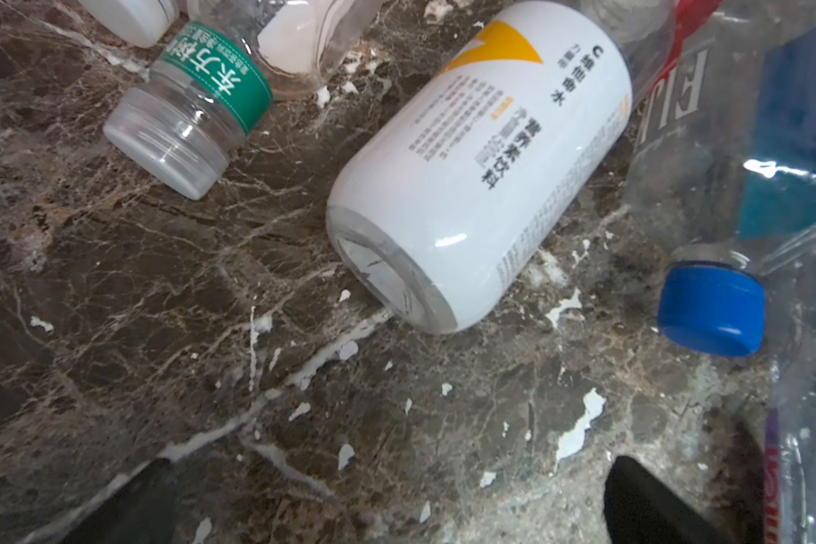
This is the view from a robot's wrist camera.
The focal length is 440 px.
If the gripper swept sideways toward the blue-capped bottle at (754, 114), which of its sides, right or left, would the gripper reach last, as seen from the camera?
right
To guide a person at the camera from the blue-capped bottle at (754, 114) to the white-labelled bottle at (450, 199), do I say go right or left?
left
If the screen darkens row by row starting at the bottom, which of the blue-capped bottle at (754, 114) or the white-labelled bottle at (450, 199) goes dark first?
the white-labelled bottle
